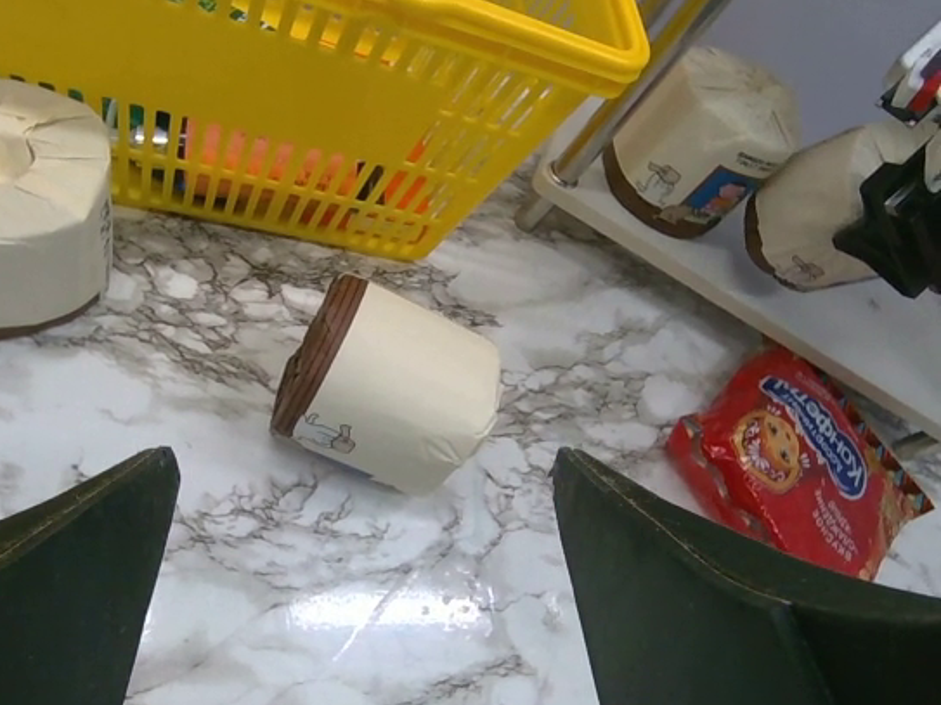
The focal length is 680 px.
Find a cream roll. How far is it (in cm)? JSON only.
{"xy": [390, 383], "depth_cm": 37.3}
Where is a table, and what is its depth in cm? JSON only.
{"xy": [352, 626], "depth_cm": 41.5}
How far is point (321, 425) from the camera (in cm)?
38.7
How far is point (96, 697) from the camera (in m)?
0.111
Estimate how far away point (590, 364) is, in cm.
58.4
